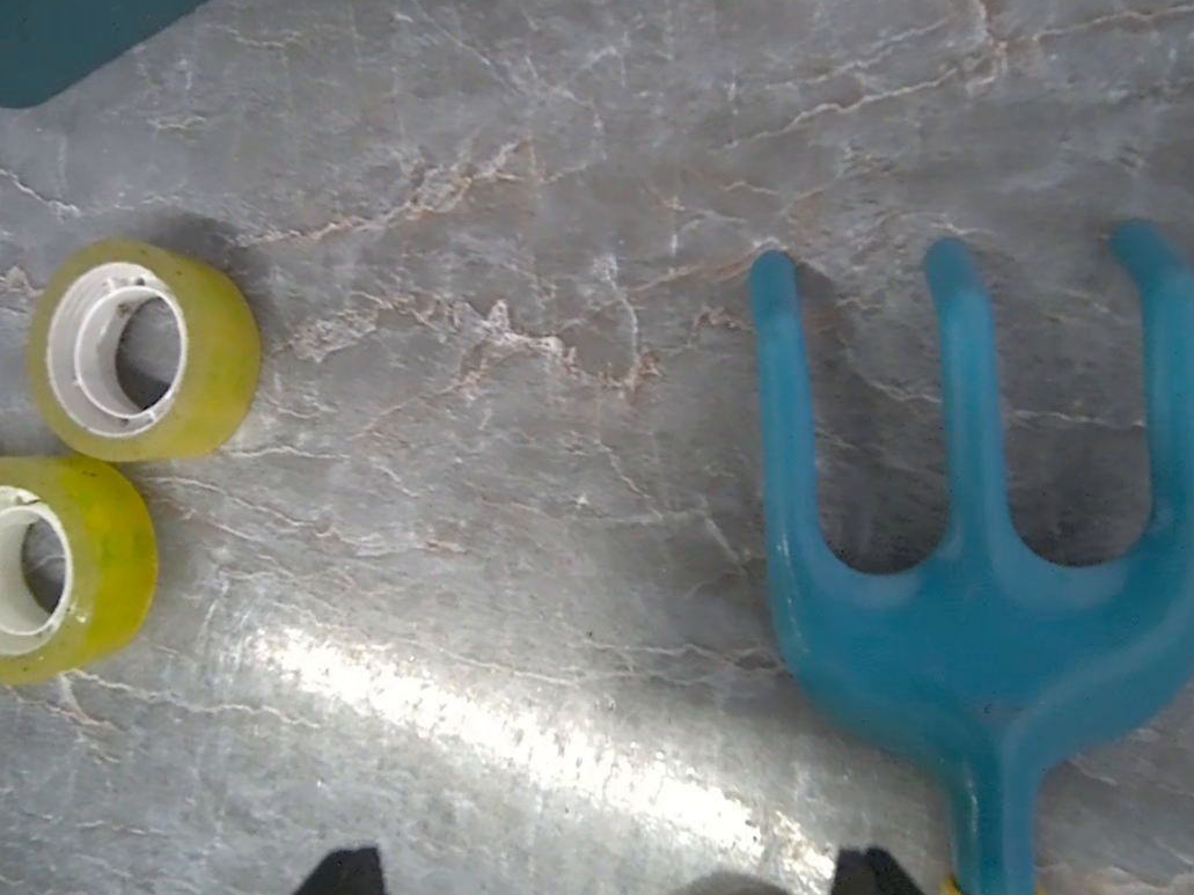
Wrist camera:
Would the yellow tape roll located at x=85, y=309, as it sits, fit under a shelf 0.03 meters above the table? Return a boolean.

True

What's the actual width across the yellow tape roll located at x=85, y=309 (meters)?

0.048 meters

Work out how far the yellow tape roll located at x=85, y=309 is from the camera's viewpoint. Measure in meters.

0.173 meters

